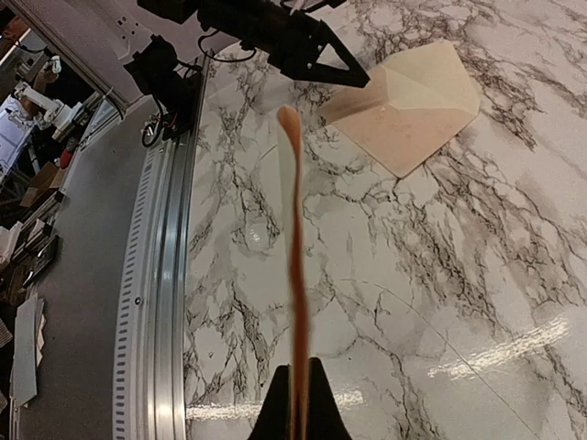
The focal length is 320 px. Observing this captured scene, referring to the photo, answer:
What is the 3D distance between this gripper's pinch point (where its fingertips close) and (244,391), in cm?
18.3

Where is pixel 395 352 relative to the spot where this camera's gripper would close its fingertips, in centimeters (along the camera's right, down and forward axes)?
(7.9, 4.7, 11.5)

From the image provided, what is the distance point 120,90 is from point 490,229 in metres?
0.871

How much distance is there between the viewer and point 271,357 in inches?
9.85

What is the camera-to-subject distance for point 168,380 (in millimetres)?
284

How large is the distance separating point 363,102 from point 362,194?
0.132m

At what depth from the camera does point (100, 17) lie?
37.1 centimetres

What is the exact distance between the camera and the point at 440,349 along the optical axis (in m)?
0.194

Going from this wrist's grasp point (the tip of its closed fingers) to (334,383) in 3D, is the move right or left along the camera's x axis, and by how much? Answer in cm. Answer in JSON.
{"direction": "right", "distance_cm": 3.6}

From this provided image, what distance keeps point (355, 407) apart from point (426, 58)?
39.3 cm

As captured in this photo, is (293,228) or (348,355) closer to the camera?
(348,355)

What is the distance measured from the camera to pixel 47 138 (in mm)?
2659

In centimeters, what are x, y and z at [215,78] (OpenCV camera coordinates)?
(-13.8, -27.7, 57.6)

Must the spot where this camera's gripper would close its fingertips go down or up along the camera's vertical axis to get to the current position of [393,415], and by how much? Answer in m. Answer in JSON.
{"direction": "down", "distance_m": 0.087}

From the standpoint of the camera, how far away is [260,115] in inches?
16.95

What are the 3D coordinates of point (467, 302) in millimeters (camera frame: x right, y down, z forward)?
(133, 61, 200)

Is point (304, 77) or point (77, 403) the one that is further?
point (77, 403)

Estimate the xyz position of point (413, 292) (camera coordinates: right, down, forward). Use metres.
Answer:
(0.097, 0.057, 0.224)

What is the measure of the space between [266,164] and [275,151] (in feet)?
0.064

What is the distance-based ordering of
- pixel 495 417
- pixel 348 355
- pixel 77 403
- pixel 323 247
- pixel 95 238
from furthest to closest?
pixel 95 238 > pixel 77 403 > pixel 323 247 > pixel 348 355 > pixel 495 417

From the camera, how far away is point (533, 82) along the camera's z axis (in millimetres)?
252

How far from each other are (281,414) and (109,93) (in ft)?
2.945

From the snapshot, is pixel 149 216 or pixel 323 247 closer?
pixel 323 247

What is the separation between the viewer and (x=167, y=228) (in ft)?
1.327

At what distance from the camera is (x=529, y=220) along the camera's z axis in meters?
0.201

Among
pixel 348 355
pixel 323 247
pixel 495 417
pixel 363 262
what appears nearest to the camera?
pixel 495 417

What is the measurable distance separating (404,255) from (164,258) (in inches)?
11.14
